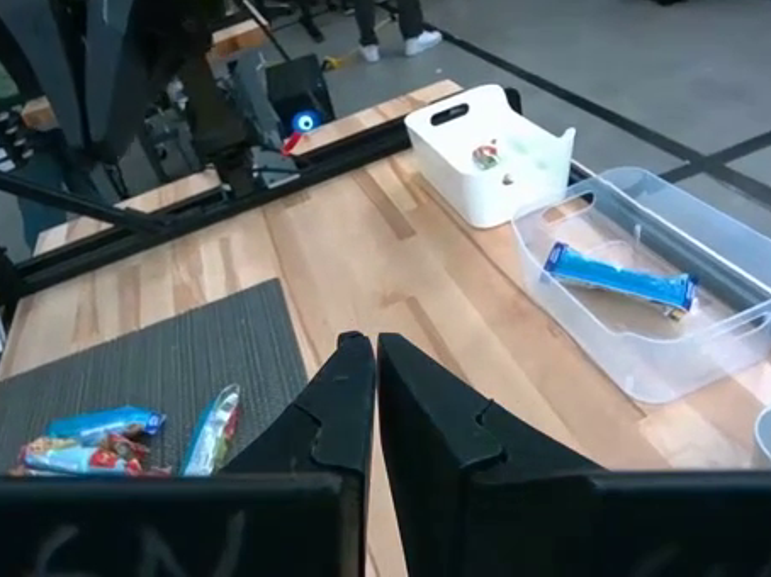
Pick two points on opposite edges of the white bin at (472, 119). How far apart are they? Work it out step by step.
Real size ≈ 14.8 cm
Edge pixels: (429, 179), (546, 132)
Size in the image = √((546 − 429)² + (179 − 132)²) = 126 px
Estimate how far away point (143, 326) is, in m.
0.667
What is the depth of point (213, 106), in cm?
70.2
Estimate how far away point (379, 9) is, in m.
3.978
